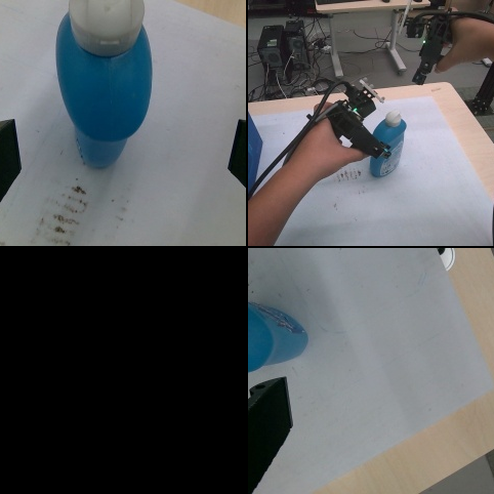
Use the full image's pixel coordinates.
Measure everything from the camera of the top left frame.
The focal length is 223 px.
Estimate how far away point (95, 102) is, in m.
0.114
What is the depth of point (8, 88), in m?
0.283
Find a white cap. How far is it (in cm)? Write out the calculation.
Pixel: (107, 24)
Opposite edges: (72, 28), (141, 28)
Apparent size = 141 - 72 = 69 px
True size ≈ 3.1 cm
Depth = focal length * true size / apparent size = 223 * 3.1 / 69 = 10.0 cm
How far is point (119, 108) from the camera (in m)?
0.114
